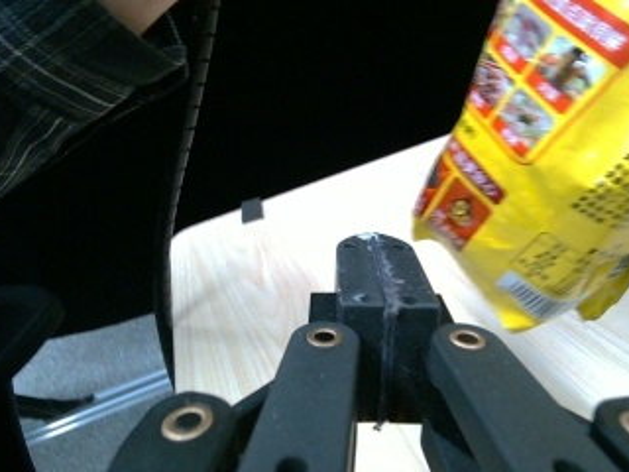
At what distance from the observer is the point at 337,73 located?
2.809 feet

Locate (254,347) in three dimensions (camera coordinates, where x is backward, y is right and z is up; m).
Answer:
(-0.273, -0.038, -0.071)

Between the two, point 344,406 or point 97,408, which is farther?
point 97,408

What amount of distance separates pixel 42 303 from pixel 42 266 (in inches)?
30.78

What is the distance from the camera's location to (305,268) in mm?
334

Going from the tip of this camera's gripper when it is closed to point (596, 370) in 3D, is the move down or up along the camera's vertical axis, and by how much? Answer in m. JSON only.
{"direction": "down", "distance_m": 0.058}

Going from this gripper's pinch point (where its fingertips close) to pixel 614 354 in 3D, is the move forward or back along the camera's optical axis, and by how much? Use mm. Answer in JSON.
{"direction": "forward", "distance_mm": 91}

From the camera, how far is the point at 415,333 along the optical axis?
78 mm

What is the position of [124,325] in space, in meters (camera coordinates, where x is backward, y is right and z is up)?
(-1.413, -0.619, -0.292)

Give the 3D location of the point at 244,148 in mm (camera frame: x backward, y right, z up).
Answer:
(-886, -143, 180)

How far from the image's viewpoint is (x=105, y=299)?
106.7 cm

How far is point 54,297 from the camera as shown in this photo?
300 millimetres

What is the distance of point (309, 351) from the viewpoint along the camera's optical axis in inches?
2.71

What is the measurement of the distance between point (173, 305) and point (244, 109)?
60.2cm

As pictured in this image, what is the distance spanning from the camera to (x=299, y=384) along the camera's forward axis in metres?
0.06

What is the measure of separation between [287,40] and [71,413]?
1.07 meters

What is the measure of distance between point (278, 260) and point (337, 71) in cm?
61.6

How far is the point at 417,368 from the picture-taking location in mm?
80

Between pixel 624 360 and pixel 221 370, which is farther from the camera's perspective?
pixel 221 370

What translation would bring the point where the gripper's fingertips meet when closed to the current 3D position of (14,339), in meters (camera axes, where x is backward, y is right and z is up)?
(-0.152, -0.195, -0.056)

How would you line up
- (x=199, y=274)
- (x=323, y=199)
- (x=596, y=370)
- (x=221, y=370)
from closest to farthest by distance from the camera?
(x=596, y=370) < (x=221, y=370) < (x=199, y=274) < (x=323, y=199)

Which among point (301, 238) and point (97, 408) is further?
point (97, 408)

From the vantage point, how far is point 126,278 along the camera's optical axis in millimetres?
1053

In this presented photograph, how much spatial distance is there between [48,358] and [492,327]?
149.3cm

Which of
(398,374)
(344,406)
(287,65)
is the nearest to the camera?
(344,406)

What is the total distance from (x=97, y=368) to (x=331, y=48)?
1.10m

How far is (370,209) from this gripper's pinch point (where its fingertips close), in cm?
28.0
